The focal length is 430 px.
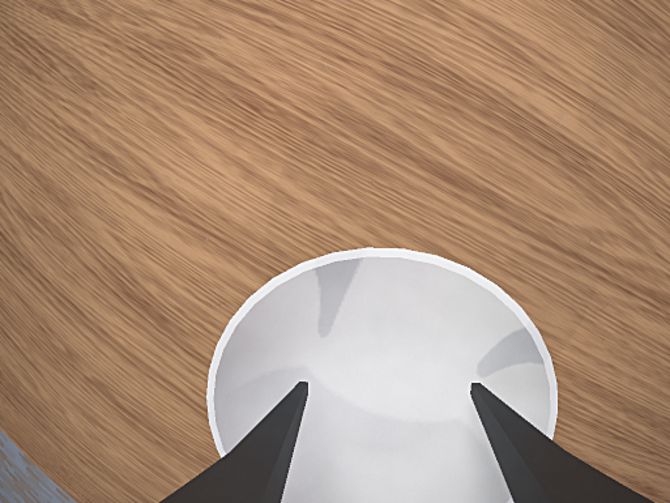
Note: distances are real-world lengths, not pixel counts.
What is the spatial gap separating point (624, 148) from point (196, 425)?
24.2cm

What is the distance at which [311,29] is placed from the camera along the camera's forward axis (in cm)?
17.0

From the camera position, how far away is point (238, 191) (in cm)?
18.1

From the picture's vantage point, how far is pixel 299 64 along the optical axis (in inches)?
6.80

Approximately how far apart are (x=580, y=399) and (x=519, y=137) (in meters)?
0.123

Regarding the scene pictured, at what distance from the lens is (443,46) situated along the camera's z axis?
163 mm

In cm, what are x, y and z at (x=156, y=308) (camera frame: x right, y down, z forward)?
(-8.6, 2.9, 19.3)

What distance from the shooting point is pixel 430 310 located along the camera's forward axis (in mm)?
165

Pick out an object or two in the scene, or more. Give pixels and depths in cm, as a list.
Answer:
- bowl (383, 393): 17.6 cm

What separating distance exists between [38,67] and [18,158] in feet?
0.180

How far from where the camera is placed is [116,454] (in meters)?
0.207

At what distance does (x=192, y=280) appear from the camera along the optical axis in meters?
0.188

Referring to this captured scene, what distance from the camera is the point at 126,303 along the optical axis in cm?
19.6

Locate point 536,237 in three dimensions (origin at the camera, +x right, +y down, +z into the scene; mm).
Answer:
(84, -5, 165)
